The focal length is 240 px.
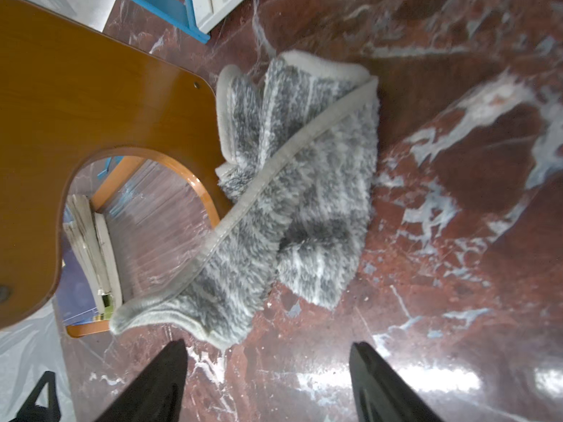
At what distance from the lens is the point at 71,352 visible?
56.0 cm

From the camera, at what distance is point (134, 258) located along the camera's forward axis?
33.6 centimetres

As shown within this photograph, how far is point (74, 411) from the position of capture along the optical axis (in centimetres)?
61.6

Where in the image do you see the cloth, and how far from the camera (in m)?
(295, 189), 0.125 m

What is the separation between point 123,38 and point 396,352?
17.11 inches

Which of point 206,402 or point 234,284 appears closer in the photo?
point 234,284

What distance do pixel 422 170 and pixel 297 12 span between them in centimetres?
13.4

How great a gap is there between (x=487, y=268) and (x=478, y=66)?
9.6 centimetres

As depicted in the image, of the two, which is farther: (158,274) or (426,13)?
(158,274)

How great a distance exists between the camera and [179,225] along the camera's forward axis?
27.1cm

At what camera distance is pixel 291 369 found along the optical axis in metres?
0.205

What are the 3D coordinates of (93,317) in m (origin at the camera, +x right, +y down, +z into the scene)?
(-0.285, 0.150, 0.346)

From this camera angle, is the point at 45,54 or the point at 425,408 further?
the point at 45,54

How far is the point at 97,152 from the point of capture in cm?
12.3

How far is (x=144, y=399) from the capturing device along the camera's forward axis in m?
0.061

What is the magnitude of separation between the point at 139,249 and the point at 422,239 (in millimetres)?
337

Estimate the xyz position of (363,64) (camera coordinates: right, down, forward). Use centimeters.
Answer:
(5.0, -8.5, 15.5)

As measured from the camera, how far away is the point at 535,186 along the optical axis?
121 mm
